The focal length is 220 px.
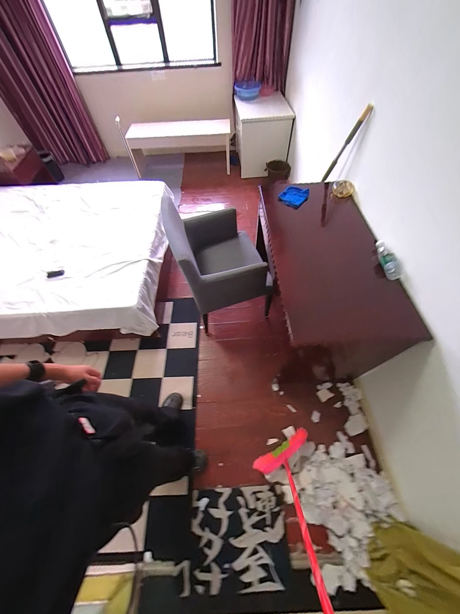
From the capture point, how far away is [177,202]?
2.643 meters

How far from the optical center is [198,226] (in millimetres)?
1598

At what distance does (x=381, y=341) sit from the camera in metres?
1.661

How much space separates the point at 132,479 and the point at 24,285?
5.392 ft

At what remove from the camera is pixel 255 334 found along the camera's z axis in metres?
1.750

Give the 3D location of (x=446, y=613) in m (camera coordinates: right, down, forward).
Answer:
(0.850, 1.206, 0.872)

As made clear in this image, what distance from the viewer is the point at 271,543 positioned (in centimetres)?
113.3

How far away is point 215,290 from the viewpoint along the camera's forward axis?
1.307 m

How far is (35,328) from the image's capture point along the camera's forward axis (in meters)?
1.478

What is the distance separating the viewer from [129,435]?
1.687 ft

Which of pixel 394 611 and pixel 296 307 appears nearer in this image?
pixel 394 611

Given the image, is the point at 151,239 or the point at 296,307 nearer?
the point at 151,239

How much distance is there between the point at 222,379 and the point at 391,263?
1213 mm

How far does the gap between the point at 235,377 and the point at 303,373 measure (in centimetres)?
48.1

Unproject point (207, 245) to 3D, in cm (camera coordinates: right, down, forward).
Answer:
(-17.9, -48.7, 176.4)

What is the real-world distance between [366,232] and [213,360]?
1.471 meters

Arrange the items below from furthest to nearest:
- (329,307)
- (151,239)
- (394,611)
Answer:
1. (329,307)
2. (151,239)
3. (394,611)

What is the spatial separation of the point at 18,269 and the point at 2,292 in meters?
0.221

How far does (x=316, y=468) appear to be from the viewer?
127.2cm

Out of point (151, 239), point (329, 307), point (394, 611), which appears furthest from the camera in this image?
point (329, 307)

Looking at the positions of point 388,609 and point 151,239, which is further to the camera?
point 151,239

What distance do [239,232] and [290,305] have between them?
0.920 m

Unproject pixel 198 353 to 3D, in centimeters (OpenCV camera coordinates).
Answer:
(-23.7, 35.3, 168.0)
